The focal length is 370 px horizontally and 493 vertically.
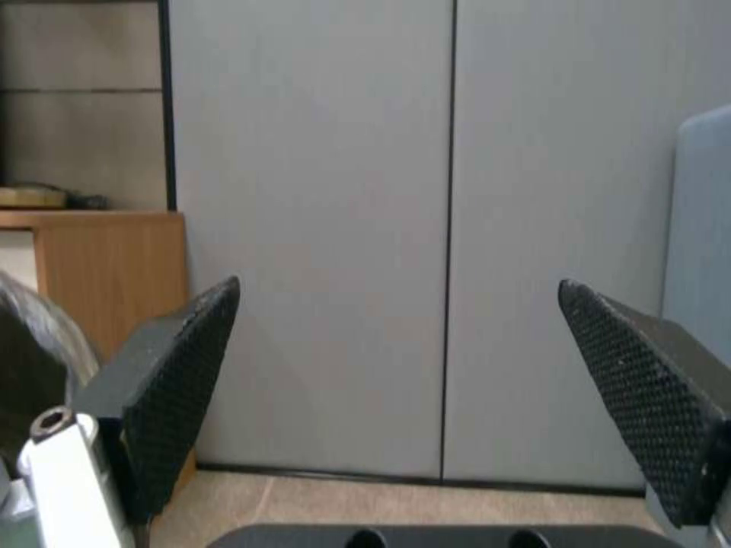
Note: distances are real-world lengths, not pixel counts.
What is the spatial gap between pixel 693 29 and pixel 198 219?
34.90 inches

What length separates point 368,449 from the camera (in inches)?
30.09

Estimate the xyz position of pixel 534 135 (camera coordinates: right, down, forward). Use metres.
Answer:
(0.288, -0.174, 0.626)

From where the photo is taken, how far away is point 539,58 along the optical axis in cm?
60.7

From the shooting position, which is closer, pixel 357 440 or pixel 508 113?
pixel 508 113

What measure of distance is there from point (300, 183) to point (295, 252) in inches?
3.93

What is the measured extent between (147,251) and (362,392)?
439mm

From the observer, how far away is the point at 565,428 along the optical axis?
693mm

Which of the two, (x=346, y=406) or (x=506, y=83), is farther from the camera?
(x=346, y=406)

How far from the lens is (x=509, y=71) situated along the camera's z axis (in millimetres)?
618

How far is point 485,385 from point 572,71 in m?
0.437

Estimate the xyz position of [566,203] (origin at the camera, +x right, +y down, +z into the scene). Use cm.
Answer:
(34.8, -8.9, 63.4)

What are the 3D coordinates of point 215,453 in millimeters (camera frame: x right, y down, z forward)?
(-334, 305, 825)

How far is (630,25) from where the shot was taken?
580mm

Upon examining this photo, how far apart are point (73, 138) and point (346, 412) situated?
0.699 meters

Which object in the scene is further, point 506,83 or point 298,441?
point 298,441

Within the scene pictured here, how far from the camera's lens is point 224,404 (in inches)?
31.50

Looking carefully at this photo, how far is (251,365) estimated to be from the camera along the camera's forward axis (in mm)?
775

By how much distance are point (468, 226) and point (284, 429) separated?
492 millimetres

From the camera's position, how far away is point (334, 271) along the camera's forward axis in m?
0.717

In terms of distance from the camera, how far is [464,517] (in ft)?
2.329
